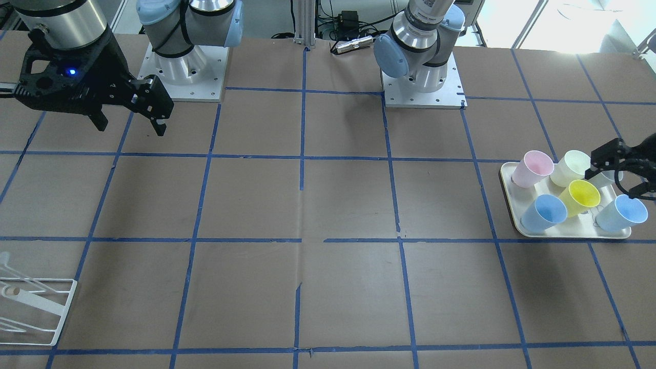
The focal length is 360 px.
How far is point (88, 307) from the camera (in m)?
0.755
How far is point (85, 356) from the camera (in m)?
0.710
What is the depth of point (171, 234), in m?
0.844
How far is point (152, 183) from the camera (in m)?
0.909
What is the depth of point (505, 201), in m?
0.933
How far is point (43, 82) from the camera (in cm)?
38.2
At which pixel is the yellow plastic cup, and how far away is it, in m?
(582, 196), 0.894 m
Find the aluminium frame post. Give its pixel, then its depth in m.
(305, 35), 1.160 m
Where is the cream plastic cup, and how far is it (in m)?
(566, 171), 0.908 m
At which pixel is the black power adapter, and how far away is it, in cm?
(349, 17), 228.4 cm
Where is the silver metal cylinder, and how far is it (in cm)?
(361, 42), 118.3 cm
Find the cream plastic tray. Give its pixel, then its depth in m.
(519, 199), 0.936 m
